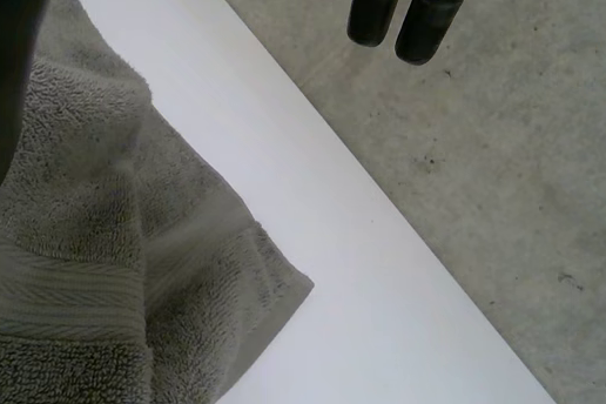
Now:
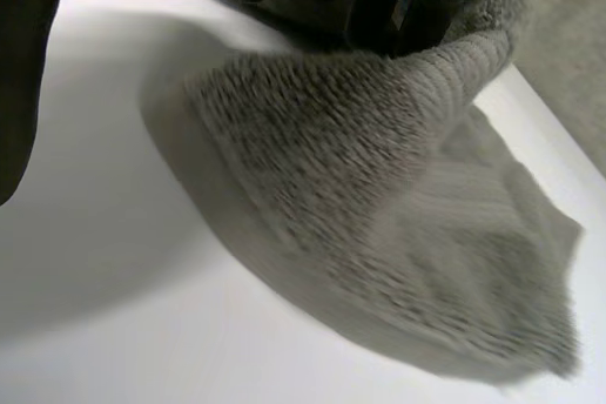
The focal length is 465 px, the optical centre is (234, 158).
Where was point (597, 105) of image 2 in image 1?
[389, 149]
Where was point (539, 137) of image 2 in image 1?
[328, 186]
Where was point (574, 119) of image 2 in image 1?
[374, 162]
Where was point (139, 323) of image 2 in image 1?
out of view
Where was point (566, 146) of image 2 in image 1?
[363, 189]
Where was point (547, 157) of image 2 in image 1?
[332, 205]
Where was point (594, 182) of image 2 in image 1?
[389, 221]
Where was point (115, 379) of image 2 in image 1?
out of view
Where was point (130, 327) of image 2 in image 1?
out of view
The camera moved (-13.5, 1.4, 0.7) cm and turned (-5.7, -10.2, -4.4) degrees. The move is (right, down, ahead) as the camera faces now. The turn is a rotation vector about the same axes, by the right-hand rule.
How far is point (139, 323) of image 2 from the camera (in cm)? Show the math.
Match in image 1: out of view, so can't triangulate
Depth by eye: about 15.3 cm
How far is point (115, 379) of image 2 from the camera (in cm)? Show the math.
Match in image 1: out of view, so can't triangulate
Depth by eye: about 14.1 cm
